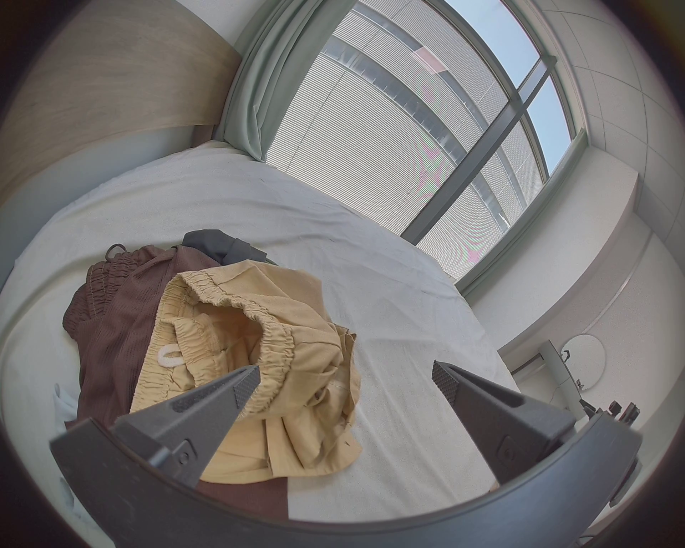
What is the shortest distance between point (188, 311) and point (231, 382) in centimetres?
15.2

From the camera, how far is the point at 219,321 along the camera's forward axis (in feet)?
0.560

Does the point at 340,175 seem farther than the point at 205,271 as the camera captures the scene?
Yes

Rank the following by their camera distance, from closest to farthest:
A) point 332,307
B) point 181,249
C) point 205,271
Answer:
point 205,271, point 181,249, point 332,307

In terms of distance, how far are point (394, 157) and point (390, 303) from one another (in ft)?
3.534

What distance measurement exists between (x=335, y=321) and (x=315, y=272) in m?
0.141

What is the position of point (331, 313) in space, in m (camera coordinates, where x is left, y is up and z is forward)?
(0.022, -0.084, 0.390)

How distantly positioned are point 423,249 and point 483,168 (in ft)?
2.898

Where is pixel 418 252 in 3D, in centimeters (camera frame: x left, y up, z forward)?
(-60.4, 17.1, 138.9)

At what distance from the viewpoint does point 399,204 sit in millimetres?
1386

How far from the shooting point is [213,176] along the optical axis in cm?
48.3

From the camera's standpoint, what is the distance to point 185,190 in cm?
36.4

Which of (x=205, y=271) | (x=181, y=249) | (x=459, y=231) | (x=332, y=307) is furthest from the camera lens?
(x=459, y=231)

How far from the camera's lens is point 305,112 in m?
0.824

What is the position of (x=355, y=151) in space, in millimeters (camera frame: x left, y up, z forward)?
(-90, 789, 1048)

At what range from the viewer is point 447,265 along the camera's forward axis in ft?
5.903

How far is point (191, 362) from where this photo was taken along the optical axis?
13.1 centimetres

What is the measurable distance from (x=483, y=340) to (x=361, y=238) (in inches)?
36.29

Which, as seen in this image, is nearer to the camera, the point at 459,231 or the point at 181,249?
the point at 181,249

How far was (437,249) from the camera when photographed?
5.345 ft

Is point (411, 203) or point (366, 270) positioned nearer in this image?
point (366, 270)

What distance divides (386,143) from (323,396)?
1354 mm

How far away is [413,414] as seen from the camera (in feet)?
1.007
